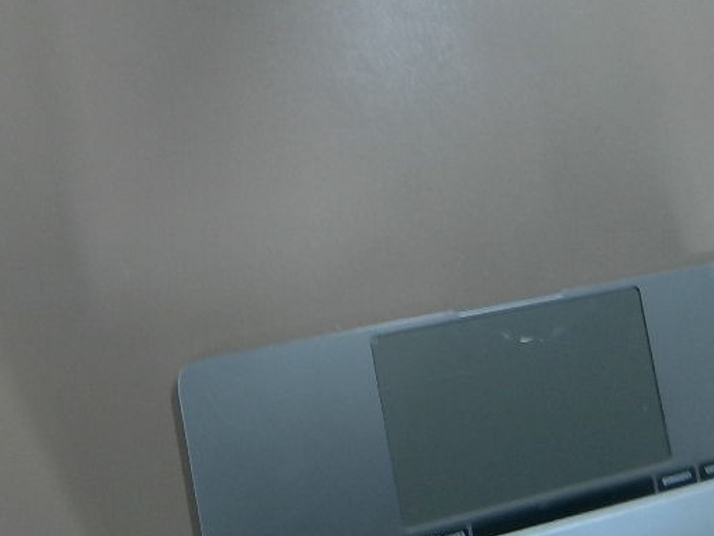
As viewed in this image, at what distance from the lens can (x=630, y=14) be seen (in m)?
0.343

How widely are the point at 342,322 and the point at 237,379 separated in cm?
5.3

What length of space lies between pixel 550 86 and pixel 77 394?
26.3cm

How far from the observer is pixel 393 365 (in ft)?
0.954

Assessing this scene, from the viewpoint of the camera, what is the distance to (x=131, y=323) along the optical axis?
0.897ft

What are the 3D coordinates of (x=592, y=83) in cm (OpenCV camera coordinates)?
(11.9, -9.3, 33.4)

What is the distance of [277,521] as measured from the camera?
27.4 centimetres

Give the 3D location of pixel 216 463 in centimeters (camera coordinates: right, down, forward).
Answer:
(-5.9, 8.2, 27.1)

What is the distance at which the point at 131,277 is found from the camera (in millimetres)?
275

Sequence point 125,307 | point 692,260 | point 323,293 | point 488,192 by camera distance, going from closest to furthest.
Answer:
point 125,307, point 323,293, point 488,192, point 692,260

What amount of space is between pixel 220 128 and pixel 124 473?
0.154 metres

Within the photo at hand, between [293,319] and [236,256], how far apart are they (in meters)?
0.038

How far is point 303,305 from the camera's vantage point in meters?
0.291

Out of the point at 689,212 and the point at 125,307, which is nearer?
the point at 125,307

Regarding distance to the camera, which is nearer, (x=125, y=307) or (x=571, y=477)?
(x=125, y=307)

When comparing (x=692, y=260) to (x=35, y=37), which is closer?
(x=35, y=37)

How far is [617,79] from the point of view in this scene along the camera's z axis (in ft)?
1.109

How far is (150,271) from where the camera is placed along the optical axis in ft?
0.909

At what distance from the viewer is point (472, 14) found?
322 mm

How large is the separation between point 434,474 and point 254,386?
8.9 centimetres

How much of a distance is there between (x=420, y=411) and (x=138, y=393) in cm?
12.3

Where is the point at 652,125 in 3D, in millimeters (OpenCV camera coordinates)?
(152, -73, 341)

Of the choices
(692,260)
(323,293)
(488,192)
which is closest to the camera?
(323,293)
